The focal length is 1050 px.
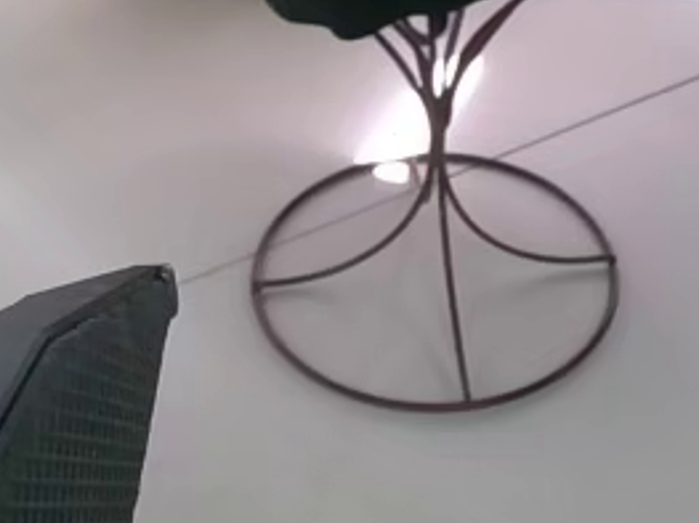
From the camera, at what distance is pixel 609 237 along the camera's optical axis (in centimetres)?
44.4

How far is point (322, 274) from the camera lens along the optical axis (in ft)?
1.423

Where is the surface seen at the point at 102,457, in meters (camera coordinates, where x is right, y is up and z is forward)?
(-0.020, -0.016, 0.086)

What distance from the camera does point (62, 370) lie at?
0.261ft

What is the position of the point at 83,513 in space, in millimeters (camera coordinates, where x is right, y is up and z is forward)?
(-20, -19, 82)

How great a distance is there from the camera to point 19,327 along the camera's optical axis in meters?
0.082

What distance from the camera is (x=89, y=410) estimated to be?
0.277 ft

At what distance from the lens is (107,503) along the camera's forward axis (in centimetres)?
8.7

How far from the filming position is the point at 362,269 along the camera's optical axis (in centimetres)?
43.9

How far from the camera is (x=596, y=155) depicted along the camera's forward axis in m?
0.487

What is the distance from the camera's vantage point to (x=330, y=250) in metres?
0.448

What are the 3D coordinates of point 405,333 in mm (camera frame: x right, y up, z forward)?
(22, -28, 411)
